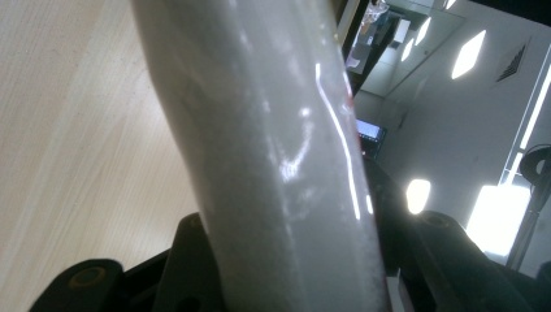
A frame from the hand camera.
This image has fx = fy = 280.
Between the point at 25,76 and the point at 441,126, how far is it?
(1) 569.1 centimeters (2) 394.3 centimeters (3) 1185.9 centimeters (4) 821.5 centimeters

2

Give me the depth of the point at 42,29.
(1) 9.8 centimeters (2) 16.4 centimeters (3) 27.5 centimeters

2

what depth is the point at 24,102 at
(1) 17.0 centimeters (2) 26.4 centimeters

1

